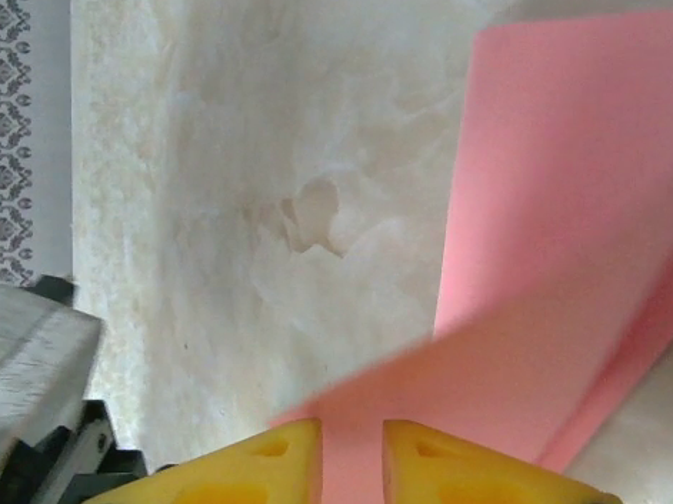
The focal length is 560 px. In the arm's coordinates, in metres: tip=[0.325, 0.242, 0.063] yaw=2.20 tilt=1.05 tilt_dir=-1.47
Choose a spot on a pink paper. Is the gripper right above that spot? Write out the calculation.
Pink paper: pixel (633, 144)
Going straight down, the gripper lands at: (538, 400)
Gap right in the picture ~ 0.020 m
Gap up in the picture ~ 0.052 m
Picture right, in the arm's axes = (cos(yaw), sin(yaw)) = (cos(2.20), sin(2.20)) = (-0.589, 0.808)
Picture up, in the arm's axes = (-sin(yaw), cos(yaw)) = (-0.808, -0.589)
Move = gap right * picture right + gap up * picture up = 0.020 * (-0.589, 0.808) + 0.052 * (-0.808, -0.589) = (-0.054, -0.014) m
Goal = tip + move = (0.325, 0.242) + (-0.054, -0.014) = (0.271, 0.228) m
Distance to move = sqrt((-0.054)**2 + (-0.014)**2) = 0.056 m
Lined up (within 0.02 m)? 0.056 >= 0.02, so no
